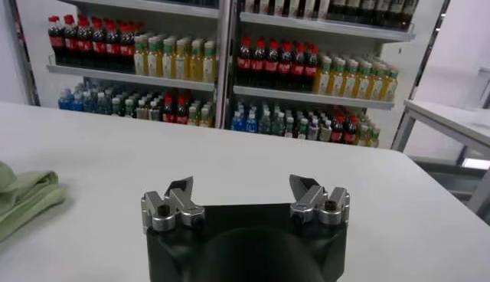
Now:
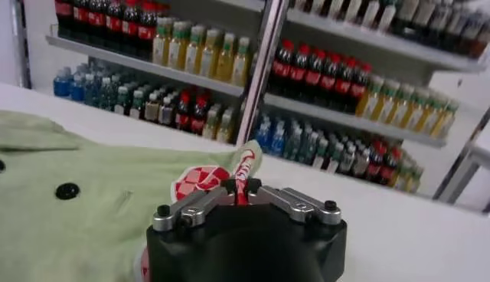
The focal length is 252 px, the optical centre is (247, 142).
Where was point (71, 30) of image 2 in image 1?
[66, 57]
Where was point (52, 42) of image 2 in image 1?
[52, 70]
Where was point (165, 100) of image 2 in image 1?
[152, 103]
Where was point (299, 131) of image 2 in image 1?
[268, 113]
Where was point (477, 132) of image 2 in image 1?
[413, 90]
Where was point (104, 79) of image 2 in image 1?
[99, 94]
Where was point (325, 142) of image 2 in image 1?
[291, 119]
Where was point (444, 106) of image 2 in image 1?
[386, 73]
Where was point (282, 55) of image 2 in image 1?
[242, 51]
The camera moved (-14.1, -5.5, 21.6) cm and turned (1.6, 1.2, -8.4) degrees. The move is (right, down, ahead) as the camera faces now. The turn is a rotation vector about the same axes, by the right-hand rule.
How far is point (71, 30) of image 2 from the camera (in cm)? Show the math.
Match in image 1: (66, 57)
Lens distortion: small
Corrected for the turn = (66, 57) rotated by (-1.6, -1.2, 8.4) degrees = (74, 38)
Disparity in y = 38 - 30 = 8 px, too small to triangulate
Depth ~ 109.4 cm
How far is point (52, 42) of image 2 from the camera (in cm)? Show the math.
Match in image 1: (52, 70)
Lens distortion: small
Corrected for the turn = (52, 70) rotated by (-1.6, -1.2, 8.4) degrees = (58, 48)
Disparity in x = 58 - 52 = 6 px, too small to triangulate
Depth ~ 108.5 cm
